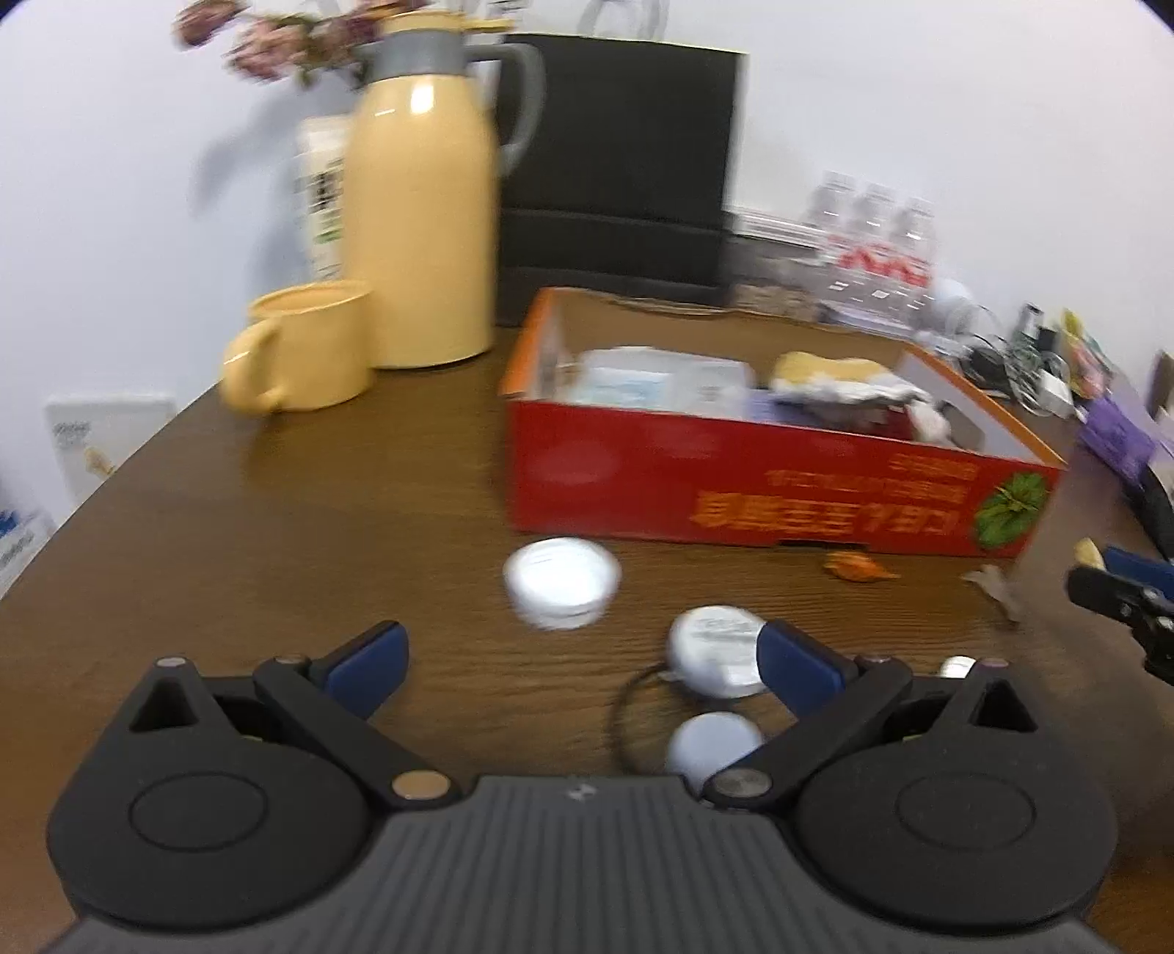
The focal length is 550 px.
Operator: What's the grasp width for the white cap?
[A] 0.013 m [B] 0.046 m [C] 0.087 m [D] 0.024 m
Robot: [B]
Operator: which one closer to camera, the table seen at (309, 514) or the white cap?
[A] the table [B] the white cap
Robot: [B]
